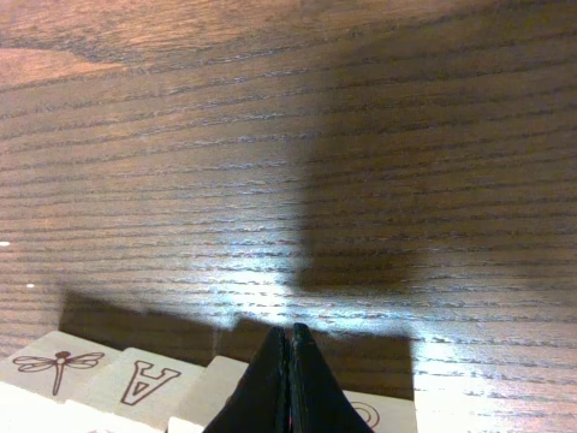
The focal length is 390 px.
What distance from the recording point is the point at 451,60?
0.09m

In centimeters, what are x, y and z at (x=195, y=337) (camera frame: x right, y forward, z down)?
(-2.9, 12.3, 3.8)

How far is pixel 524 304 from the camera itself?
0.10 metres

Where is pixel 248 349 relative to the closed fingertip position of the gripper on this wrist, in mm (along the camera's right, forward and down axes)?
(-10, 24, 6)

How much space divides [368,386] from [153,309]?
7.0 cm

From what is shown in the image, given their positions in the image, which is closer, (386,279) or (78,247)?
(386,279)

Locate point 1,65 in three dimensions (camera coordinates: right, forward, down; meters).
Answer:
(-0.092, 0.122, -0.048)

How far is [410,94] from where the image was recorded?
0.10 m

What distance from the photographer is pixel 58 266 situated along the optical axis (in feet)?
0.43

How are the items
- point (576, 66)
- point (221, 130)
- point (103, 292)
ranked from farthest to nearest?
point (103, 292) → point (221, 130) → point (576, 66)

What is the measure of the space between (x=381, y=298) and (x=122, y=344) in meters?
0.09

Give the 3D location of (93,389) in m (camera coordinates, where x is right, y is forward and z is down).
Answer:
(-0.055, 0.108, 0.049)

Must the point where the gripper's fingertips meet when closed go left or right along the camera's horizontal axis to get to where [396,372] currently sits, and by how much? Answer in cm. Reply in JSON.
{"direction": "right", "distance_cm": 3.2}

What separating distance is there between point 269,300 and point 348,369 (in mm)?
30

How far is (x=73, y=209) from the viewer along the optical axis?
0.12 m

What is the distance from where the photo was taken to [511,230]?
0.10 metres

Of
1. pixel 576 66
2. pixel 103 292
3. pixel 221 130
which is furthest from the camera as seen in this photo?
pixel 103 292

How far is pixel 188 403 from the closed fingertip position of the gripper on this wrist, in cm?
2.9

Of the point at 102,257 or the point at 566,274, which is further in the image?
the point at 102,257

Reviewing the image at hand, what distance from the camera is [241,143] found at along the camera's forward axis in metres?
0.11

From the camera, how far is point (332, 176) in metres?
0.10

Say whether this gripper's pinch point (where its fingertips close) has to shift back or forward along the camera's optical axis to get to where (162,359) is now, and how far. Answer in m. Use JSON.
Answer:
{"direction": "forward", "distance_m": 0.030}

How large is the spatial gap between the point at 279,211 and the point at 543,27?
0.07 m

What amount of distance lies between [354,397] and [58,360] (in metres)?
0.09

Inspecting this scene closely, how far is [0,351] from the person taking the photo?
145mm

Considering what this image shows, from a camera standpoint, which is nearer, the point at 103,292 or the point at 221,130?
the point at 221,130

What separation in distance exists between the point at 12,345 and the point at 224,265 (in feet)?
0.31
